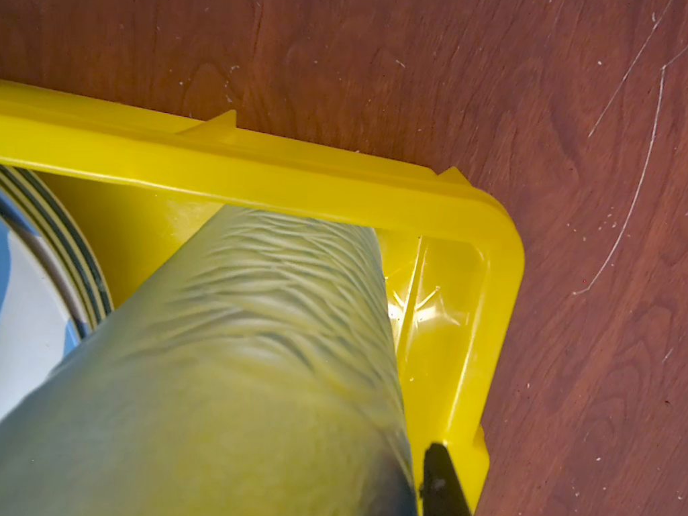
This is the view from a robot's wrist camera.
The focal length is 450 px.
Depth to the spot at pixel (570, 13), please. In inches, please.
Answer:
Looks like 7.2 inches.
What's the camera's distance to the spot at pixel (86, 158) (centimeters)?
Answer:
Roughly 12.4 centimeters.
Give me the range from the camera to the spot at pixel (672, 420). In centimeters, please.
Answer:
Depth: 26.0 centimeters.
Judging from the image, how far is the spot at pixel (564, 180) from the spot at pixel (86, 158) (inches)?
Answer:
Close to 7.7 inches.
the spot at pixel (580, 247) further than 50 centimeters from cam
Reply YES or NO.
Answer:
NO.
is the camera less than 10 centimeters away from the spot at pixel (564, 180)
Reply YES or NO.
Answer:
NO.
